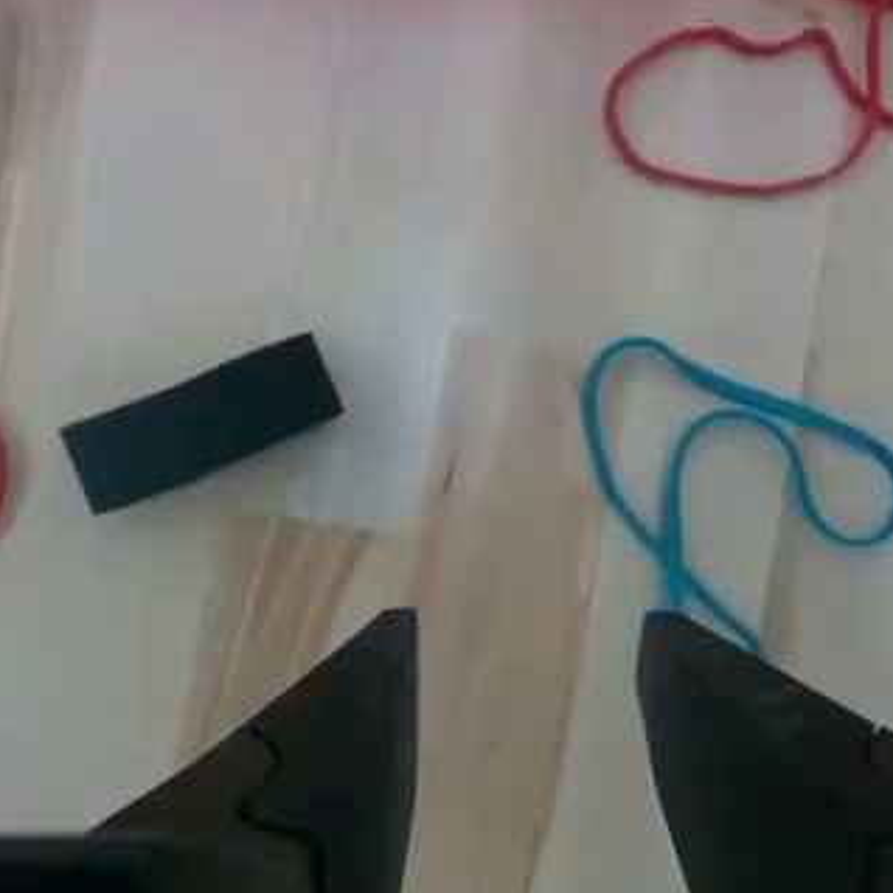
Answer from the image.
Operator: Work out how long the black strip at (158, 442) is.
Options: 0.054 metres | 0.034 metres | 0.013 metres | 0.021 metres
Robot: 0.054 metres
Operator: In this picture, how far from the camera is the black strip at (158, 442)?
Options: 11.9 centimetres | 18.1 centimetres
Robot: 18.1 centimetres
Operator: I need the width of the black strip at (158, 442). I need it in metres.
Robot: 0.018 metres
